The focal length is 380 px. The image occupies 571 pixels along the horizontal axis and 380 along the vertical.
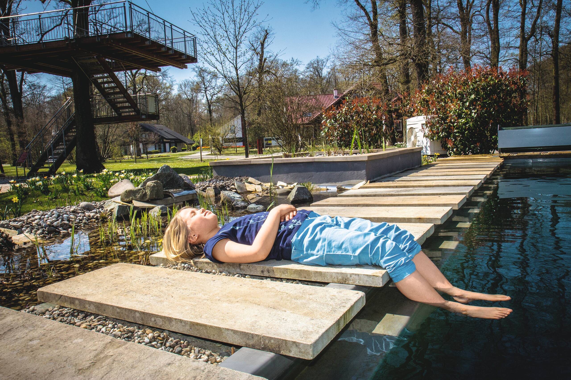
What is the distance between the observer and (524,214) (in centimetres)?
422

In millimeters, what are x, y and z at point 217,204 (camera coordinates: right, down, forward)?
(-1177, 255, 6637)

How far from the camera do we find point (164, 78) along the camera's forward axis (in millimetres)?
36156

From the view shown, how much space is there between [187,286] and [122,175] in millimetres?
6950

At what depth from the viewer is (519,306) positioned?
203 cm

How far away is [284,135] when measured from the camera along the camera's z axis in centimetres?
1154

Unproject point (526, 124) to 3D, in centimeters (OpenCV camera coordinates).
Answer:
(1337, -365, 2130)

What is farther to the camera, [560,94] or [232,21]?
[560,94]

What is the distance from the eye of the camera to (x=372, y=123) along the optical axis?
30.2 feet

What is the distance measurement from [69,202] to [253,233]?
20.3 feet

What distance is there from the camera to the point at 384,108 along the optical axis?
10.0m

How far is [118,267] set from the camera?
2.50 meters

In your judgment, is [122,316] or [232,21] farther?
[232,21]

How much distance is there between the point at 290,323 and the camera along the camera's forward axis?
1.50 metres

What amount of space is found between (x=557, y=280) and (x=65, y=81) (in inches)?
1346

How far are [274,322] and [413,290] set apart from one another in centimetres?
90

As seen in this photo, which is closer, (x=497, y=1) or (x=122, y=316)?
(x=122, y=316)

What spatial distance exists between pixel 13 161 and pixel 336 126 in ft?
80.4

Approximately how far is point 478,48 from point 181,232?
2020 cm

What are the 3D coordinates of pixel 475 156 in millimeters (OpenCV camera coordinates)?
(5132, -916, 10352)

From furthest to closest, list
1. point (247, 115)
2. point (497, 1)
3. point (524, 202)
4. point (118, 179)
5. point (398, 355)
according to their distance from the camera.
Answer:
point (247, 115), point (497, 1), point (118, 179), point (524, 202), point (398, 355)

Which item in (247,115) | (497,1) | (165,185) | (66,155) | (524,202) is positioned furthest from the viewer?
(247,115)

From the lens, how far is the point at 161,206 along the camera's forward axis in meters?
5.65
